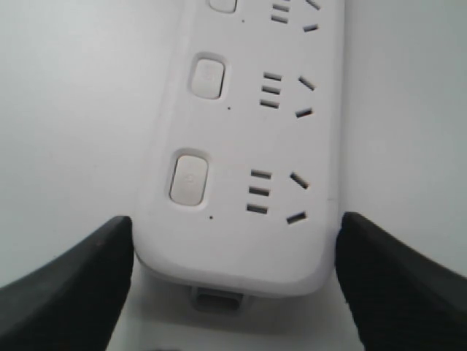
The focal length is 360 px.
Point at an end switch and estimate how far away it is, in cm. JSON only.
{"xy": [189, 180], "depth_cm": 12.3}
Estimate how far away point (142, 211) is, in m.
0.12
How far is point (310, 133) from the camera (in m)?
0.14
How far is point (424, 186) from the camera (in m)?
0.17
